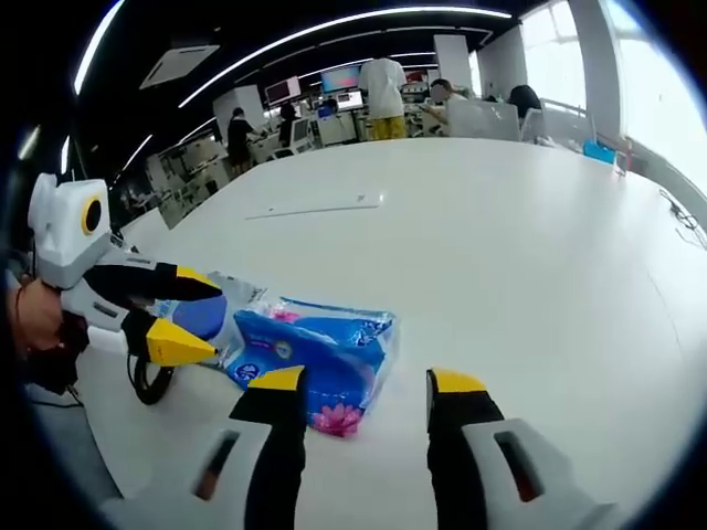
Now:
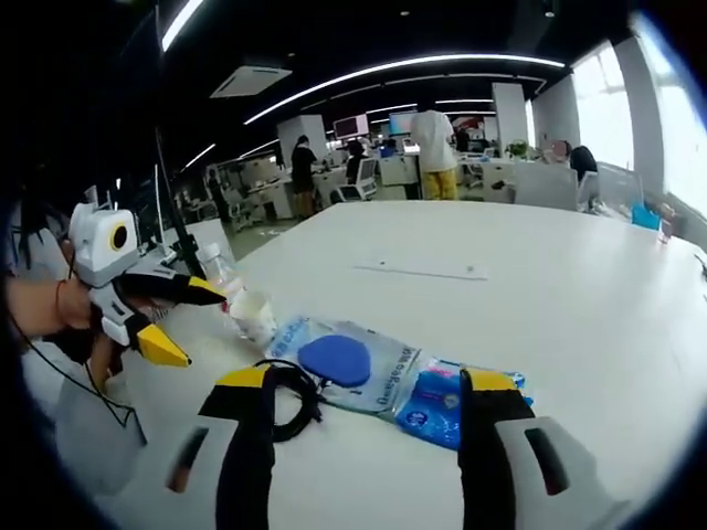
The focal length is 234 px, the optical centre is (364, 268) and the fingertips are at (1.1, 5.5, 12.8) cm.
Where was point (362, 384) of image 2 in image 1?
[214, 336]
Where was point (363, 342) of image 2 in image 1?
[223, 292]
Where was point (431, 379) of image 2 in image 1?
[254, 321]
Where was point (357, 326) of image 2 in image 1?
[221, 275]
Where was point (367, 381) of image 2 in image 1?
[219, 333]
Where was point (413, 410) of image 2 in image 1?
[246, 362]
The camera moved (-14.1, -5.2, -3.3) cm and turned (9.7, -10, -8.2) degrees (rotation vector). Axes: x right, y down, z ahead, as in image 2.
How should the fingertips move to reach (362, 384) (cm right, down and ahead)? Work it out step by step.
Match in image 1: (214, 336)
Lens distortion: too large to triangulate
Depth ≈ 26.3 cm
Right of the camera ≈ -0.2 cm
Down from the camera ≈ 14.3 cm
From the fingertips = (right, down, depth) - fingertips = (-0.2, 14.3, 26.3) - (1.1, 5.5, 12.8) = (-1.3, 8.8, 13.5) cm
Between the fingers? no
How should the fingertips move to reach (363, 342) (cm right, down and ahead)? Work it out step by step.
Match in image 1: (223, 292)
Lens distortion: too large to triangulate
Depth ≈ 32.0 cm
Right of the camera ≈ 0.0 cm
Down from the camera ≈ 10.5 cm
From the fingertips = (right, down, depth) - fingertips = (0.0, 10.5, 32.0) - (1.1, 5.5, 12.8) = (-1.1, 5.0, 19.2) cm
Between the fingers? no
